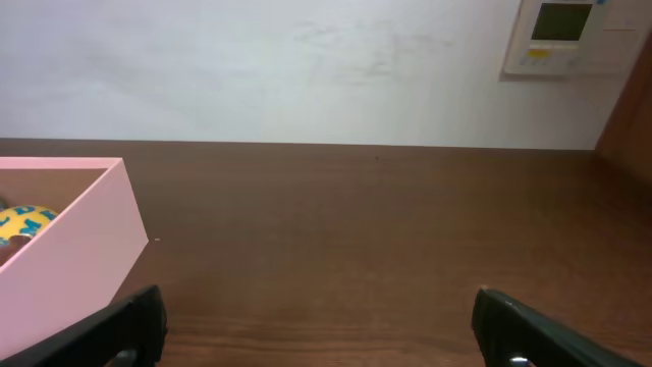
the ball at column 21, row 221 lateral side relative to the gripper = left
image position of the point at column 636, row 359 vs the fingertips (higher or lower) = lower
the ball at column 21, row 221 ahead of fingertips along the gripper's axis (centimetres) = 17
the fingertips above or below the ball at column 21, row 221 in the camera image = below
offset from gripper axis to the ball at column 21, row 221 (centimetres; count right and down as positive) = [-26, 8]
